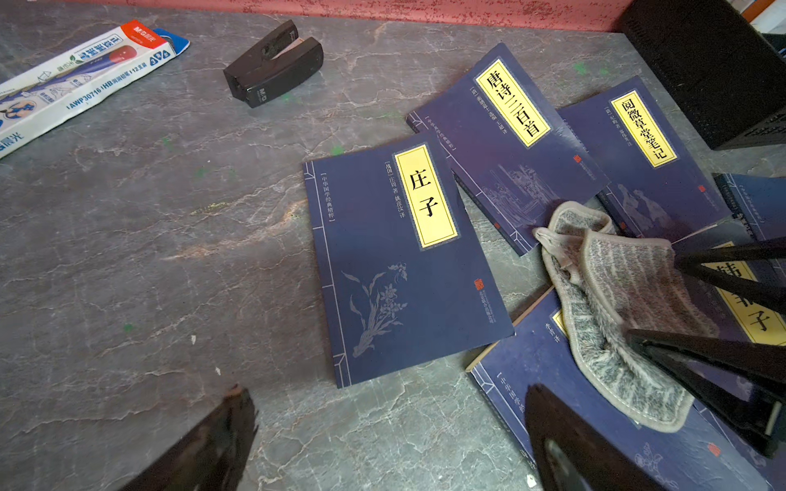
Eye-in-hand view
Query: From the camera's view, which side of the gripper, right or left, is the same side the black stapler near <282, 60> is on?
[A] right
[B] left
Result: B
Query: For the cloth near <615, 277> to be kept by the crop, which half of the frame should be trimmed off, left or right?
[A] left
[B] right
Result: A
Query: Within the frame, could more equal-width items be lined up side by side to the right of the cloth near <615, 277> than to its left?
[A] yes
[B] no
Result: B
